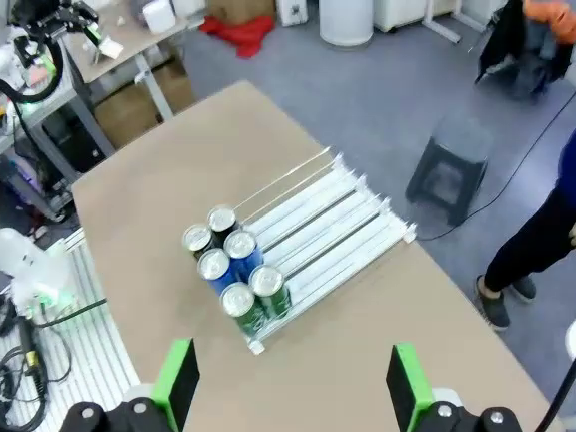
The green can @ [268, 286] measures 4.5 cm across.
